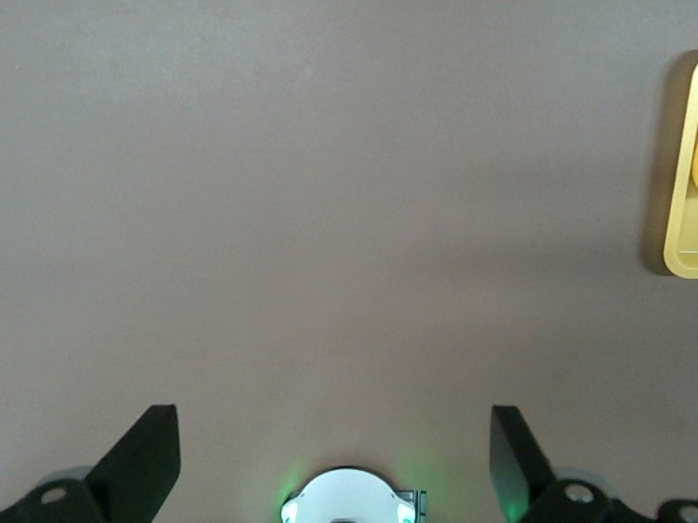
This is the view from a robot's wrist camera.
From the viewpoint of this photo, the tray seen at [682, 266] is 60.1 cm away.
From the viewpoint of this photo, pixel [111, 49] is 59.2 cm away.
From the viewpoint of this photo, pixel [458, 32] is 56.2 cm away.
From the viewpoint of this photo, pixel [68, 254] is 66.7 cm away.
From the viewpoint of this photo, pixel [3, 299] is 69.1 cm away.
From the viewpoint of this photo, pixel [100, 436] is 74.0 cm away.
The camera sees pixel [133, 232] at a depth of 65.3 cm.
